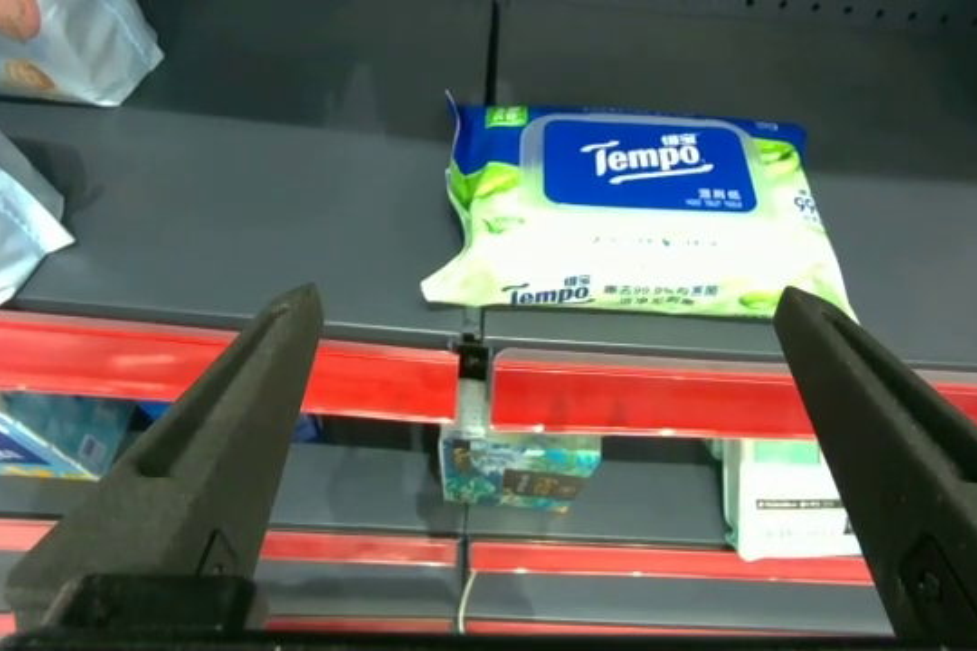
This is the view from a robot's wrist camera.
If the photo were flipped vertically, which side would the red strip seen at (9, 351) be on, right or left?
1) left
2) right

1) left

Reading the picture like a line of English text, which of the wipes pack seen at (637, 210) or the red strip seen at (9, 351) would you reach last?
1) the red strip
2) the wipes pack

2) the wipes pack

